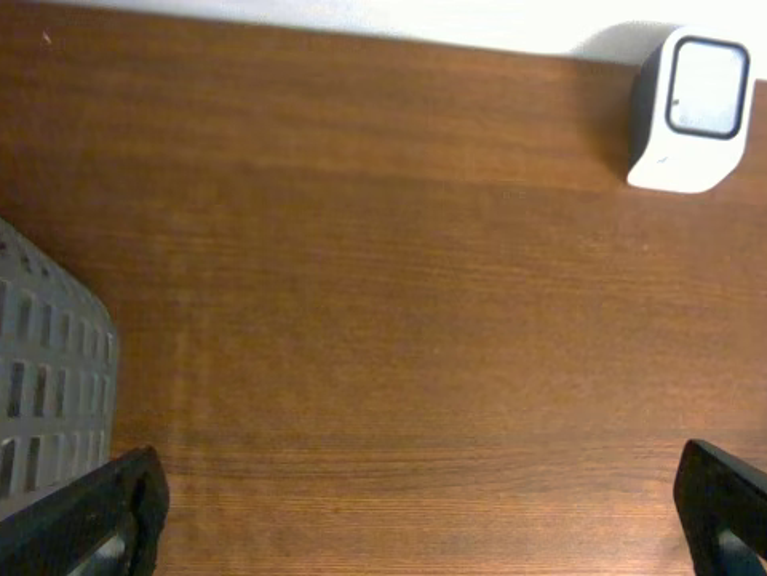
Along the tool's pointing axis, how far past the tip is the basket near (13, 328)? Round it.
Roughly 13 centimetres.
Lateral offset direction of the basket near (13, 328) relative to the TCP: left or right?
Left.
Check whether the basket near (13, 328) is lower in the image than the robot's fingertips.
No.
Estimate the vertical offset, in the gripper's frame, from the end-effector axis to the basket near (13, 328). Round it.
Down: 5 centimetres.
